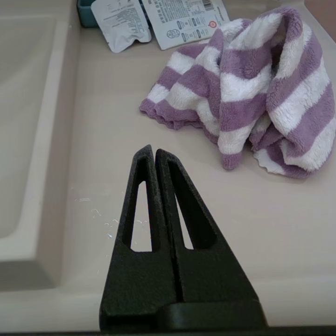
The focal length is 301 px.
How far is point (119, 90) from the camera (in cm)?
37.8
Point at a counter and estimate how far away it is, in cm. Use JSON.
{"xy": [326, 219], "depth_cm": 26.6}
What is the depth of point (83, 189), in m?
0.298
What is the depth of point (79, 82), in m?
0.390
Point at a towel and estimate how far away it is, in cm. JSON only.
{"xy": [246, 89], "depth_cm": 26.6}
